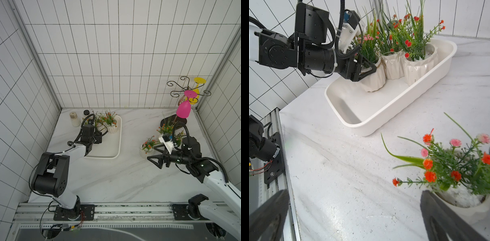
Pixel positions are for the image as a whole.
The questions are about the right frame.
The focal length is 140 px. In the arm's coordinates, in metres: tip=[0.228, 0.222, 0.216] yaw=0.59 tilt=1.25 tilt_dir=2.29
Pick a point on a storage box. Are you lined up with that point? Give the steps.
Storage box: at (375, 127)
Going straight down, the gripper lands at: (394, 233)
Gap right in the image ≈ -0.008 m
Gap up in the image ≈ 0.207 m
Image right, in the arm's axes = (cos(yaw), sin(yaw)) = (cos(0.59), sin(0.59)) = (0.831, 0.556)
Image up, in the arm's axes = (-sin(yaw), cos(yaw)) = (-0.556, 0.831)
Move = gap right × image right + gap up × image up = -0.008 × (0.831, 0.556) + 0.207 × (-0.556, 0.831) = (-0.122, 0.168) m
New position = tip + move = (0.228, 0.222) + (-0.122, 0.168) = (0.106, 0.390) m
Length of the move = √((-0.122)² + 0.168²) = 0.208 m
Lined up (within 0.02 m)? 0.208 ≥ 0.02, so no
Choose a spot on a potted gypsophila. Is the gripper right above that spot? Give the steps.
Potted gypsophila: at (463, 204)
Going straight down, the gripper lands at: (394, 233)
Gap right in the image ≈ 0.096 m
Gap up in the image ≈ 0.016 m
Image right, in the arm's axes = (cos(yaw), sin(yaw)) = (cos(0.59), sin(0.59)) = (0.831, 0.556)
Image up, in the arm's axes = (-sin(yaw), cos(yaw)) = (-0.556, 0.831)
Move = gap right × image right + gap up × image up = 0.096 × (0.831, 0.556) + 0.016 × (-0.556, 0.831) = (0.071, 0.067) m
New position = tip + move = (0.228, 0.222) + (0.071, 0.067) = (0.299, 0.289) m
Length of the move = √(0.071² + 0.067²) = 0.098 m
Lined up (within 0.02 m)? 0.098 ≥ 0.02, so no
